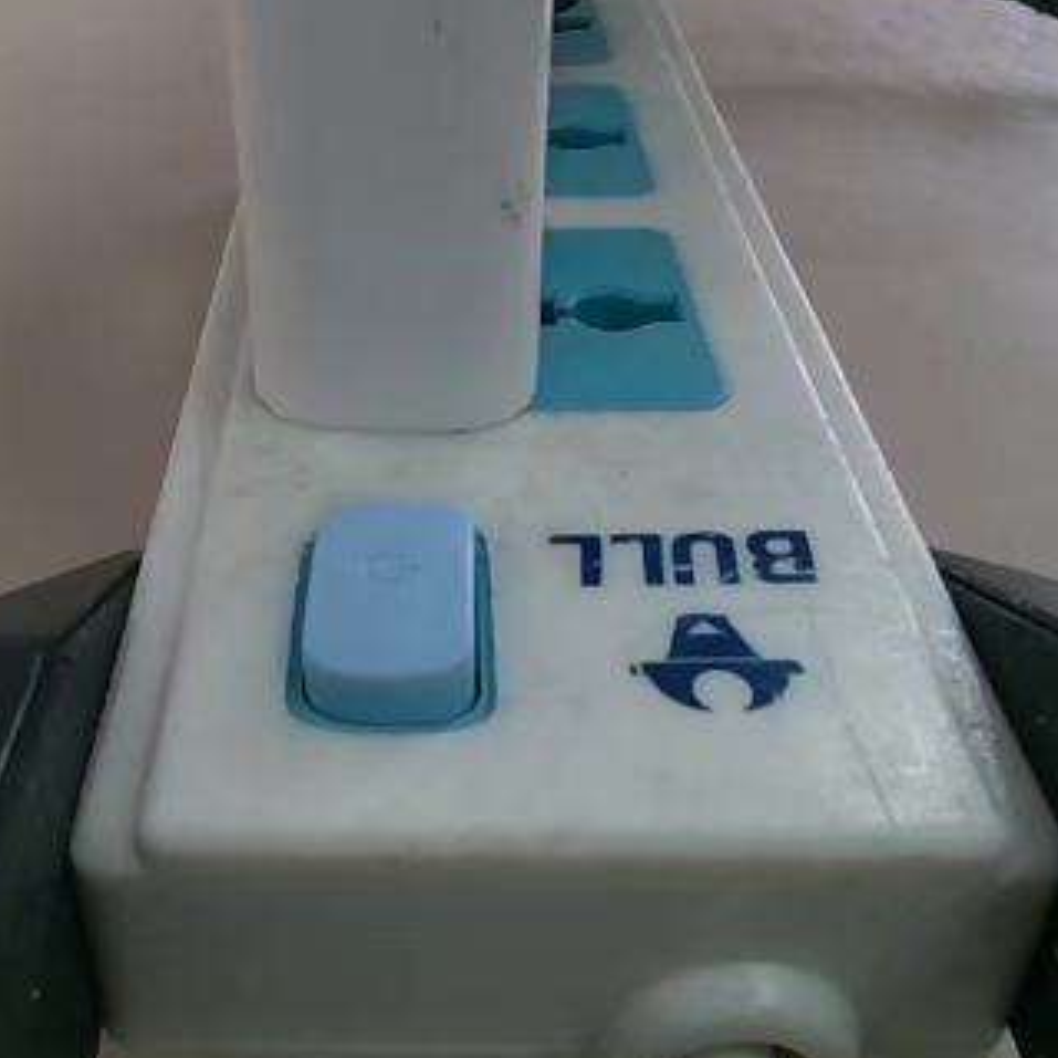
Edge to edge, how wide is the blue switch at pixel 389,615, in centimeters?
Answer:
1.2 cm.
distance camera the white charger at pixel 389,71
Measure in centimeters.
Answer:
8.6 cm.
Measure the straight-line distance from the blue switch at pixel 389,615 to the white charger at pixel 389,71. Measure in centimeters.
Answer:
3.6 cm.
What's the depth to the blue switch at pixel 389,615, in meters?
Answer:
0.083 m.
